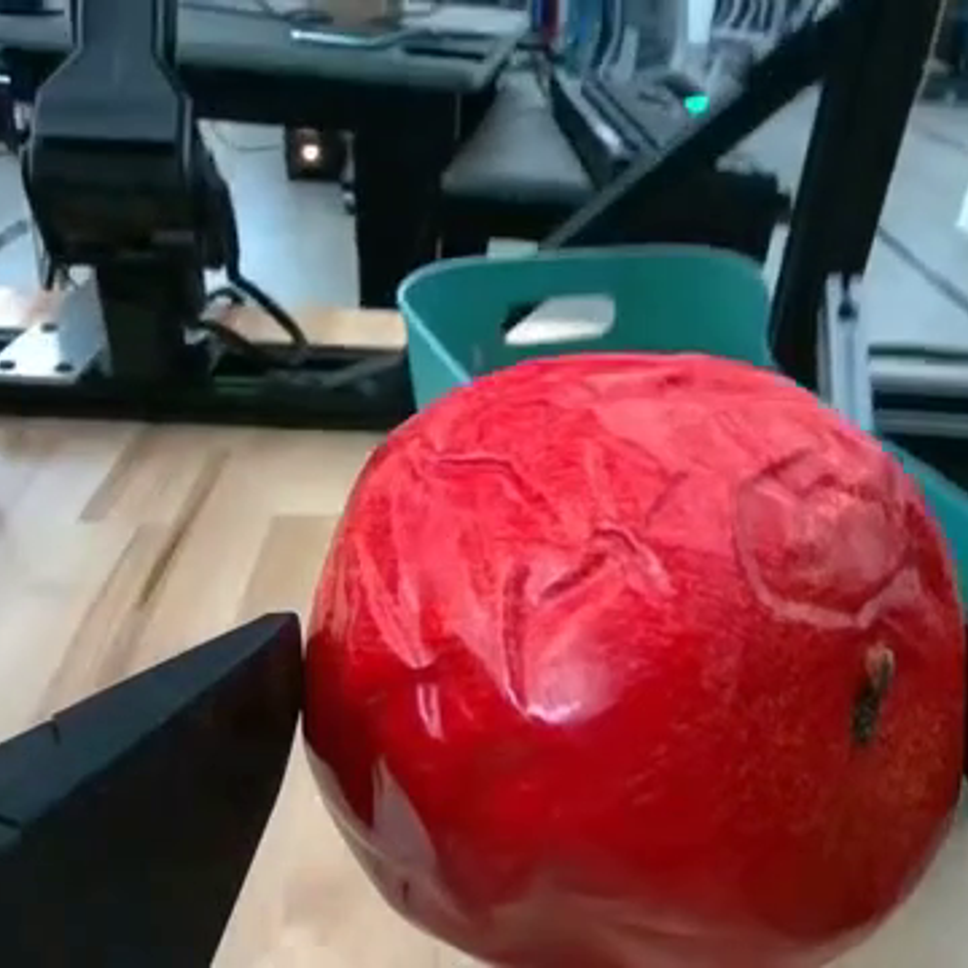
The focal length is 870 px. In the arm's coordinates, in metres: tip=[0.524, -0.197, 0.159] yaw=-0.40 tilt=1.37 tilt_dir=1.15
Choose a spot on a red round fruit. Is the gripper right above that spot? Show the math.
Red round fruit: at (649, 646)
Where the gripper would land: (625, 643)
Offset right in the image ~ -0.003 m
Offset up in the image ~ -0.025 m
Image right, in the arm's axes = (cos(yaw), sin(yaw)) = (cos(-0.40), sin(-0.40)) = (0.921, -0.389)
Image up, in the arm's axes = (-sin(yaw), cos(yaw)) = (0.389, 0.921)
Move = offset right * image right + offset up * image up = -0.003 * (0.921, -0.389) + (-0.025) * (0.389, 0.921) = (-0.012, -0.022) m
Goal = tip + move = (0.524, -0.197) + (-0.012, -0.022) = (0.512, -0.219) m
Length of the move = sqrt((-0.012)**2 + (-0.022)**2) = 0.025 m
Lined up (within 0.02 m)? 0.025 >= 0.02, so no
